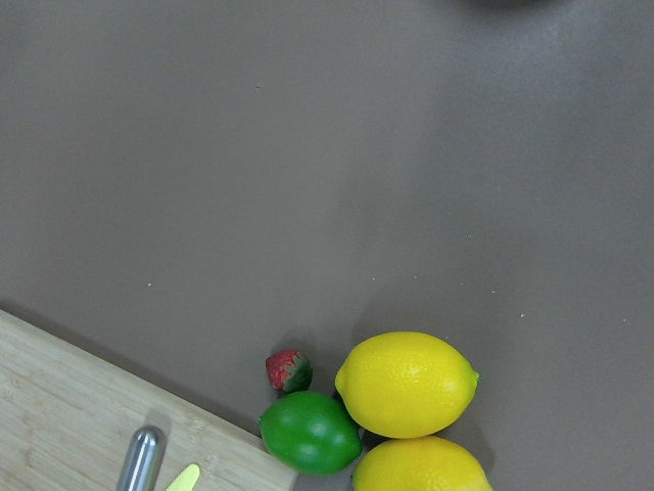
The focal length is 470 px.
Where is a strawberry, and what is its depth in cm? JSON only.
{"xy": [289, 368], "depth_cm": 33.7}
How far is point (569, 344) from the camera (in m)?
0.322
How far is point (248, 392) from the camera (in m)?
0.373
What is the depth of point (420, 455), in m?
0.292
